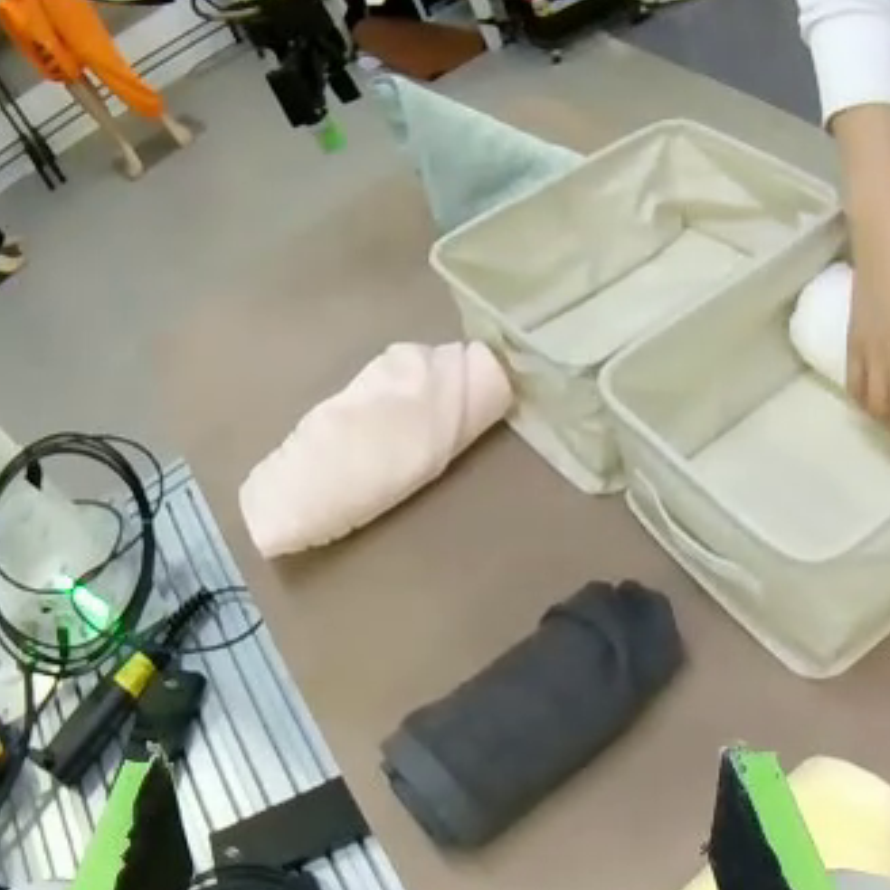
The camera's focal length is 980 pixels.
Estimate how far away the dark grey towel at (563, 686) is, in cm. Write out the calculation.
Real size ≈ 20.9 cm
Endpoints: (411, 809), (669, 602)
Apparent size = √((669 - 411)² + (809 - 602)²) = 331 px
Depth = focal length × real size / apparent size = 980 × 20.9 / 331 = 61.9 cm
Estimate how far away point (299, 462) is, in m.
0.773
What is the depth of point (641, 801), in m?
0.593
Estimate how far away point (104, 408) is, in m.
2.701
